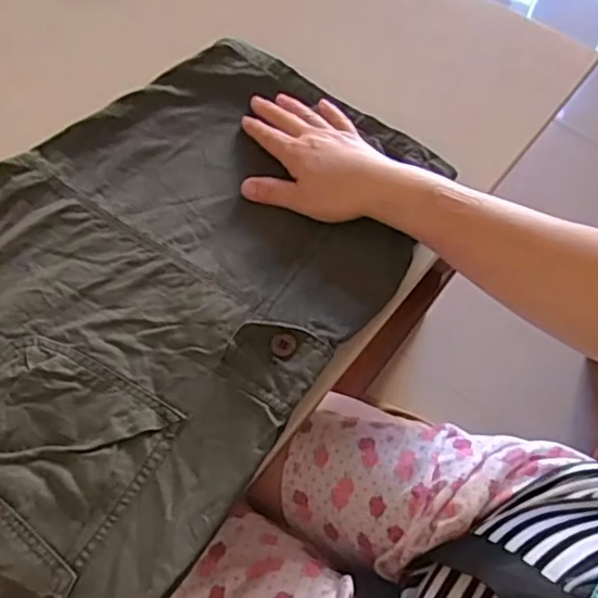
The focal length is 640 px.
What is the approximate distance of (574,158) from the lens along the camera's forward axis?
4.129 feet

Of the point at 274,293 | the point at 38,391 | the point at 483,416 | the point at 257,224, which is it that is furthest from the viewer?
the point at 483,416

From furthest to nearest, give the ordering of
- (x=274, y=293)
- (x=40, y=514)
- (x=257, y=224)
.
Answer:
(x=257, y=224)
(x=274, y=293)
(x=40, y=514)

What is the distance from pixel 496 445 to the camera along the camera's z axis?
0.51m

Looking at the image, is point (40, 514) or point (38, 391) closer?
point (40, 514)

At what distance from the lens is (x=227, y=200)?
0.52 metres

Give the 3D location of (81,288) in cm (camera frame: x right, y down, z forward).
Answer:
(-16.5, -0.8, 47.1)

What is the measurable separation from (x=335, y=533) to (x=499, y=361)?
1.853 ft

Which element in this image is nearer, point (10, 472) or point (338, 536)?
point (10, 472)

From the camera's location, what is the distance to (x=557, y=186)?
1.28 m

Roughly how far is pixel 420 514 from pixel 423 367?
22.16 inches

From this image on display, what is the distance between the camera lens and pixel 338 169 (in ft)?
1.58

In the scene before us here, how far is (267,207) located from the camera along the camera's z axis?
51.7cm

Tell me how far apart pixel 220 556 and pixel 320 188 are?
296 mm

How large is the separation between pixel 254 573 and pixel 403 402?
59.7 centimetres

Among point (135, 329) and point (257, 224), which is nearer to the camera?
point (135, 329)

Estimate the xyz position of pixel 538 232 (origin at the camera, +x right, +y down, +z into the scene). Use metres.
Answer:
(0.159, -0.044, 0.438)

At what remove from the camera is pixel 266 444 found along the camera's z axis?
0.40 metres

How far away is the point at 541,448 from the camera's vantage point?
500mm

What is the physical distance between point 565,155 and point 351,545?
3.250 feet

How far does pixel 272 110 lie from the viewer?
555 millimetres

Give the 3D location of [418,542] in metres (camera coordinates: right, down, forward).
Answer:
(0.086, 0.178, 0.465)

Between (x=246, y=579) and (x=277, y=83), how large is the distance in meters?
0.42
